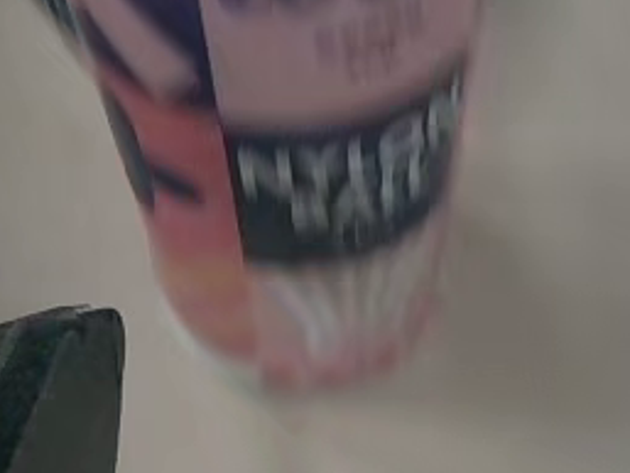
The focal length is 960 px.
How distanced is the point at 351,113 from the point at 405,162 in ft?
0.057

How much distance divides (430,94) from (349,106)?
0.013 m

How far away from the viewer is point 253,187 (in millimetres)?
139

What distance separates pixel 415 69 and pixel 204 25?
2.9cm

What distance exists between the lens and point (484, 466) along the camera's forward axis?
188mm

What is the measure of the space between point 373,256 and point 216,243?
2.6cm

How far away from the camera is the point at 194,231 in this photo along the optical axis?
0.154m

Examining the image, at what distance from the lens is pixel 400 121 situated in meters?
0.134

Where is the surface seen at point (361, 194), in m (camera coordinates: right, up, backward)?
(0.007, 0.006, -0.144)

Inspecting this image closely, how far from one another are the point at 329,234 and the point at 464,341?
64 mm

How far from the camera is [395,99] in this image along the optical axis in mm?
129

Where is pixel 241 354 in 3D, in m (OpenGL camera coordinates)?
(-0.014, -0.023, -0.190)

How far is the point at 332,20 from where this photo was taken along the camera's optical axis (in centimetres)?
11.4

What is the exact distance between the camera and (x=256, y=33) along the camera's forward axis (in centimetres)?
11.4

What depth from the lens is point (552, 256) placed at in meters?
0.212

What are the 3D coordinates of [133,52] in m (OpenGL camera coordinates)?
(-0.023, 0.023, -0.123)

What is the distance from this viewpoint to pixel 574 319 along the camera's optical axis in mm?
203
